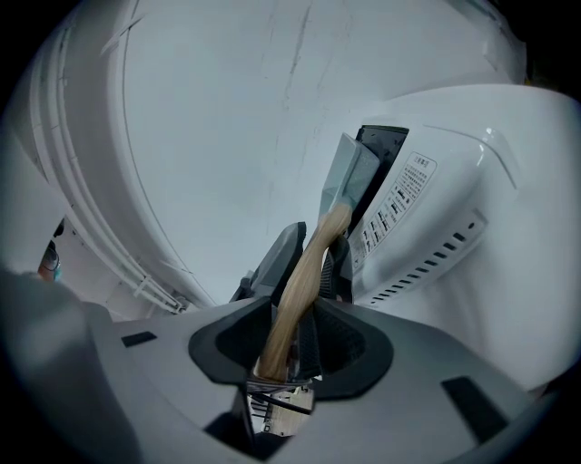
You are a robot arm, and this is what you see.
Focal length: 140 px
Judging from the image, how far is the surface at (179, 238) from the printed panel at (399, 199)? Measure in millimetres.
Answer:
1412 millimetres
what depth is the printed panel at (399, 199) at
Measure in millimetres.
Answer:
106 millimetres
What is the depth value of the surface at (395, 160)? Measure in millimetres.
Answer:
119 millimetres
